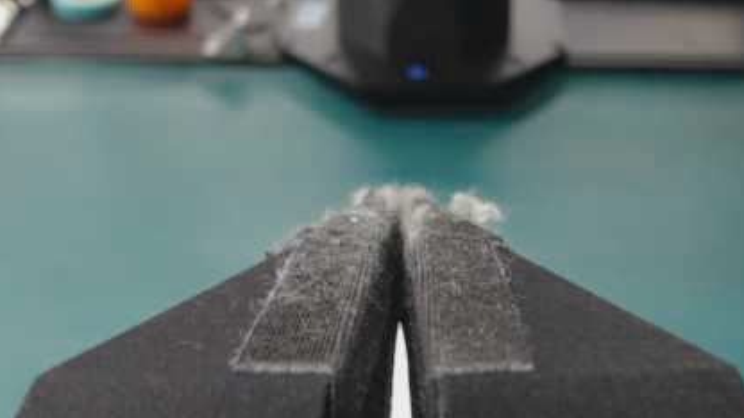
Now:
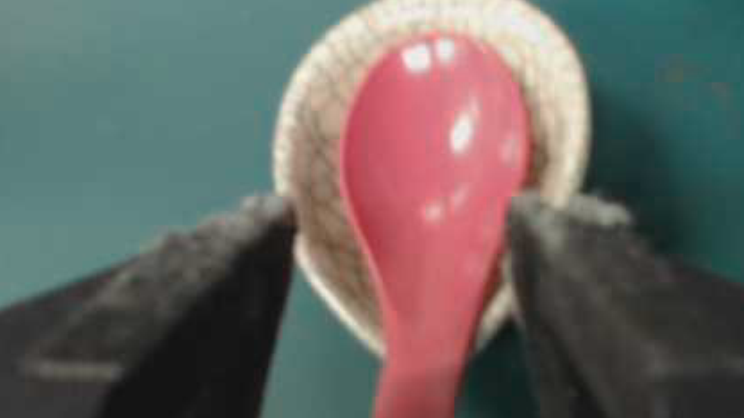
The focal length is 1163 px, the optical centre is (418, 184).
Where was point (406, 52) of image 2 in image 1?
out of view
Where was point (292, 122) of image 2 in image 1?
out of view
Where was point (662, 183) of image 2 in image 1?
out of view
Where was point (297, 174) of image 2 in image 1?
out of view
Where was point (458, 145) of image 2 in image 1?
out of view
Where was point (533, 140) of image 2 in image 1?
out of view
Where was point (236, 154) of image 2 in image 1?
out of view
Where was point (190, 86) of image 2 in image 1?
out of view
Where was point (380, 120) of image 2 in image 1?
out of view
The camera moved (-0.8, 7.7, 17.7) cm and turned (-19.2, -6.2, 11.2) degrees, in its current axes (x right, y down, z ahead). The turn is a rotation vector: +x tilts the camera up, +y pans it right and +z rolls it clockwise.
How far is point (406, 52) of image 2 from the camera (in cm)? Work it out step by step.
In image 1: out of view, so can't triangulate
Depth by eye ≈ 24.4 cm
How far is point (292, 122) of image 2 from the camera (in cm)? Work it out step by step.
In image 1: out of view, so can't triangulate
Depth by eye ≈ 23.5 cm
